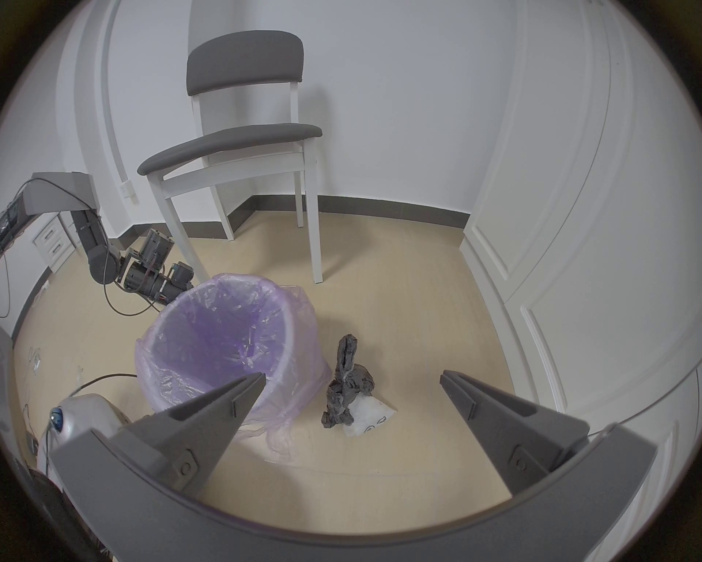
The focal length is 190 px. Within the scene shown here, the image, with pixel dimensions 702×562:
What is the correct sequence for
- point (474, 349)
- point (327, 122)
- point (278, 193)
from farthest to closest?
point (278, 193)
point (327, 122)
point (474, 349)

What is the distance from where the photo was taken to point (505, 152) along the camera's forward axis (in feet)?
1.384

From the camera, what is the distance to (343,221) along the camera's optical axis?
888 millimetres

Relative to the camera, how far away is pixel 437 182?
77.7cm

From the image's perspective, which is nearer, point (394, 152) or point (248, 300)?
point (248, 300)

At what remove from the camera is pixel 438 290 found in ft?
1.991

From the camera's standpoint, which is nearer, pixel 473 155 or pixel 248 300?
pixel 248 300

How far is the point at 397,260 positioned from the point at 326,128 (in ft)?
2.077

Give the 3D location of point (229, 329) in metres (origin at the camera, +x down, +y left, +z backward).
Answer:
(0.084, 0.221, -0.304)

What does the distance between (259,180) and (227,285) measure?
2.602 ft

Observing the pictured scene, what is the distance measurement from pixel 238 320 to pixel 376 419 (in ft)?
1.046

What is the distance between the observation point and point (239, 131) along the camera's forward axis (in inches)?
10.71

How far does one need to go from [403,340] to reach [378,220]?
63.1 centimetres

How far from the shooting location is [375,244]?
2.523 ft

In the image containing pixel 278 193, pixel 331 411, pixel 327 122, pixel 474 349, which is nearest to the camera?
pixel 331 411

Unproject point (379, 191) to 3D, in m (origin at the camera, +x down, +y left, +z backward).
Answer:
(-0.434, -0.138, -0.849)

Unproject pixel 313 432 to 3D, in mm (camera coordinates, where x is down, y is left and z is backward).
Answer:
(305, 75, -320)

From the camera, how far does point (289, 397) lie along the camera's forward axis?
20.5 centimetres

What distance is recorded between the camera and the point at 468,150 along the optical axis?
643mm

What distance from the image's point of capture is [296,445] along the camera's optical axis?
0.980 ft

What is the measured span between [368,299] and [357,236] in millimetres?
339

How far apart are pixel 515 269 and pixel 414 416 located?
1.530 ft

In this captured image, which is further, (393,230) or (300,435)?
(393,230)
